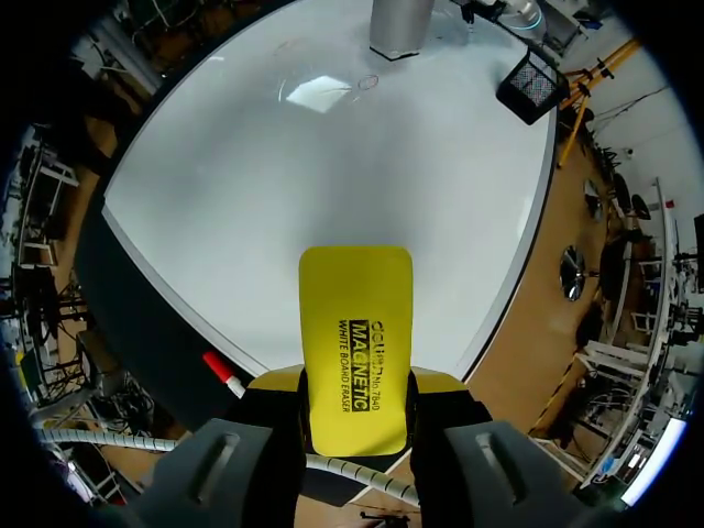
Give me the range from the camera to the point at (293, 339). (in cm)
20.7 cm.
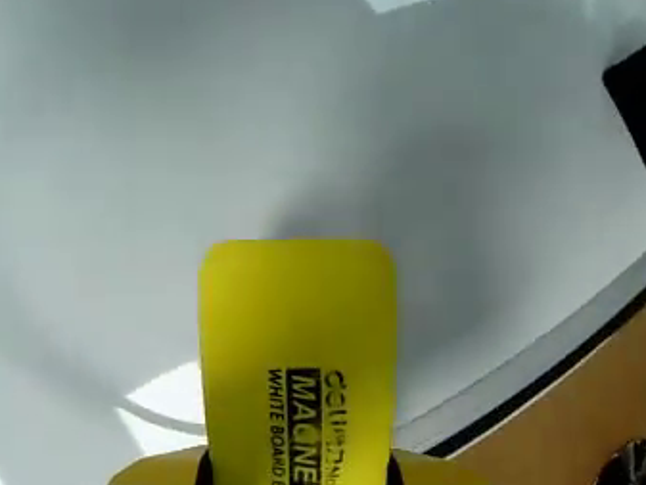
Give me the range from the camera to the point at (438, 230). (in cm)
17.5 cm.
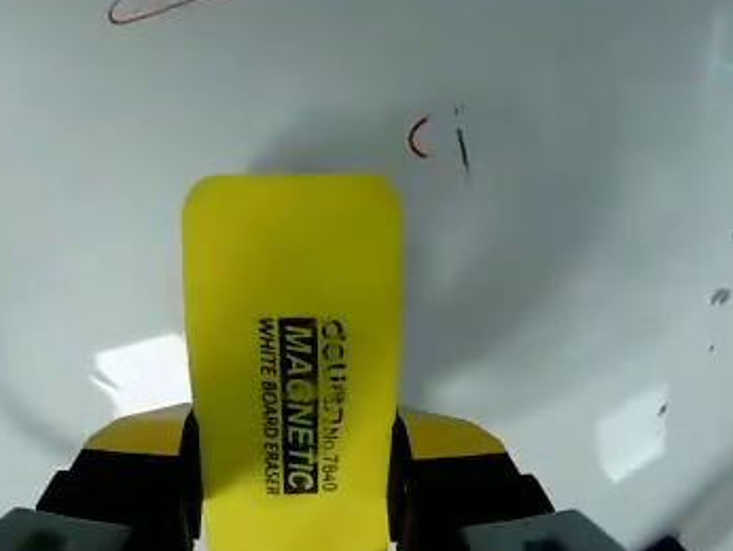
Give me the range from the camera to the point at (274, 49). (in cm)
12.9 cm.
